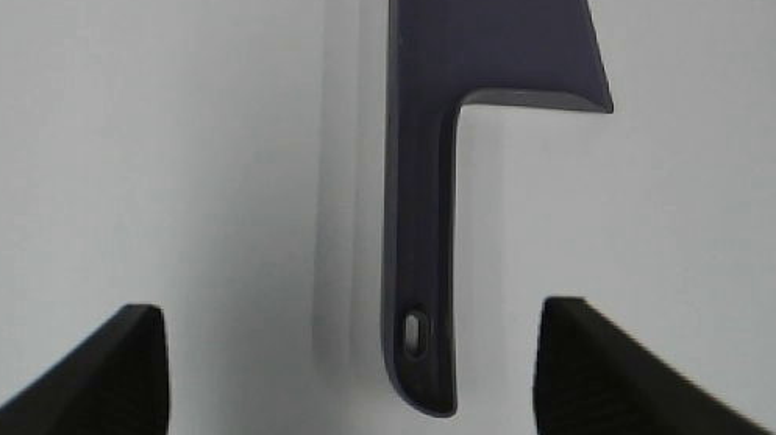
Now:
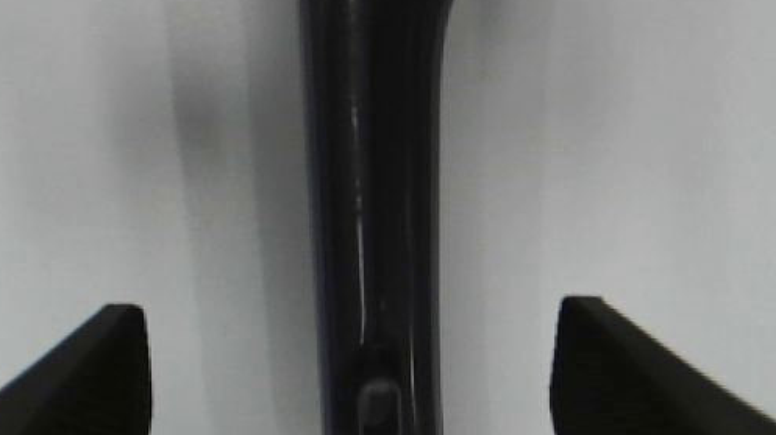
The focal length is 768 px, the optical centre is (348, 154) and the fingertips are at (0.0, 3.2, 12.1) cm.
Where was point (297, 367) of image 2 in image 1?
[365, 314]
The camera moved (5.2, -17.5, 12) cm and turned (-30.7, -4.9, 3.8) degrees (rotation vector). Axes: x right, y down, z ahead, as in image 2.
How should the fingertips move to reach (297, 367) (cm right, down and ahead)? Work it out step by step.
Same point in image 1: (365, 314)
Lens distortion: small
Corrected for the turn = (365, 314) rotated by (30.7, 4.9, -3.8) degrees = (431, -114)
Parallax in y = -114 − 367 = -481 px
Pixels from centre = -114 − 154 = -268 px
Depth = (focal length × move down − pixels from centre × move ahead) ÷ parallax = (768 × (-17.5) − (-268) × 12) ÷ (-481) = (-13440 − (-3216)) ÷ (-481) = -10224 ÷ (-481) = 21.3 cm
Right of the camera = (x − centre x) × depth ÷ focal length = (297 − 348) × 21.3 ÷ 768 = -1.4 cm
Down from the camera = (y − centre y) × depth ÷ focal length = (367 − 154) × 21.3 ÷ 768 = 5.9 cm
From the fingertips = (right, down, depth) − fingertips = (-1.4, 5.9, 21.3) − (0.0, 3.2, 12.1) = (-1.4, 2.7, 9.2) cm
Between the fingers? no
